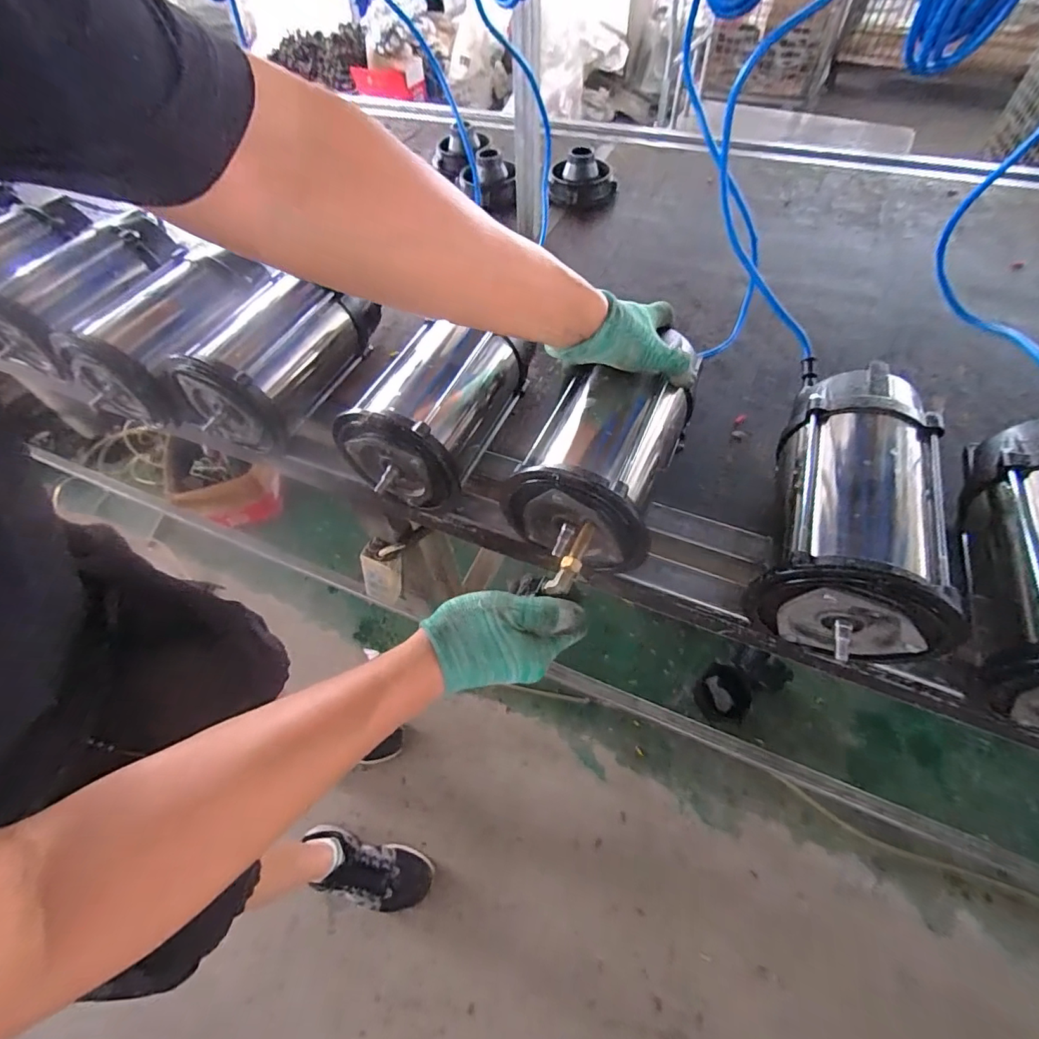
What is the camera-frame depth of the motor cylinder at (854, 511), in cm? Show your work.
Edges: (873, 362), (873, 659)
Actual span across the view ≈ 27.4 cm
Apparent span = 659 − 362 = 297 px
Focal length ≈ 480 px
Distance from the camera = focal length × actual span ÷ apparent span = 480 × 27.4 ÷ 297 = 44.3 cm
